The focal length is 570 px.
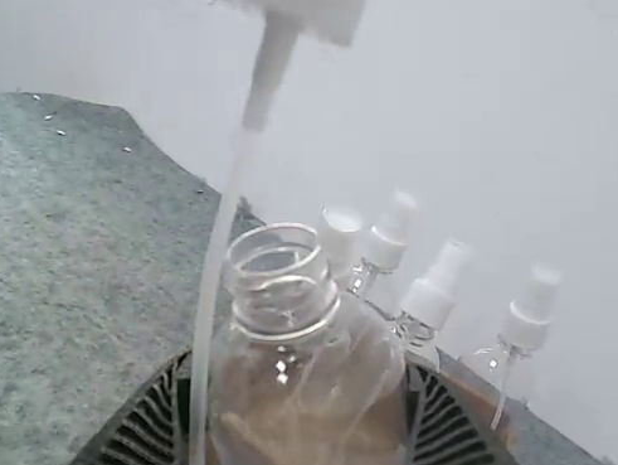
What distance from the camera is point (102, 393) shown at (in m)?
0.33

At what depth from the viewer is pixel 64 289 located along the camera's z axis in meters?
0.41

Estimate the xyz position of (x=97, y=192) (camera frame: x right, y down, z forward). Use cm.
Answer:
(-20.5, -3.9, 56.4)

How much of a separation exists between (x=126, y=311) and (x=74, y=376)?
0.271 feet

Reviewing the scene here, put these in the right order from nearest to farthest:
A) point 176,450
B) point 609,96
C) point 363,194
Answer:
point 176,450
point 609,96
point 363,194

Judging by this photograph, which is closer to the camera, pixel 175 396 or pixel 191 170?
pixel 175 396

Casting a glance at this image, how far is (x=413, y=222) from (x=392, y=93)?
0.435ft

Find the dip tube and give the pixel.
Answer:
(232,202)

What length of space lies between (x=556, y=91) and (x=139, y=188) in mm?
424

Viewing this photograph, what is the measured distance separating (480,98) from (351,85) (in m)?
0.14

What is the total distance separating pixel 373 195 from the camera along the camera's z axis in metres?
0.61

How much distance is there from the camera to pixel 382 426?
11.2 centimetres

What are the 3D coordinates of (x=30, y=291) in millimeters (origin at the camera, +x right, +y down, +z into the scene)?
(-190, 41, 397)

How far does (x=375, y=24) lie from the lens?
1.883ft

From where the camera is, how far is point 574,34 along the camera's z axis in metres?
0.47

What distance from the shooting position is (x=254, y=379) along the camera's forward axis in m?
0.12

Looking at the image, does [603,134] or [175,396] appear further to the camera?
[603,134]

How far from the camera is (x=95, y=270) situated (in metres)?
0.45
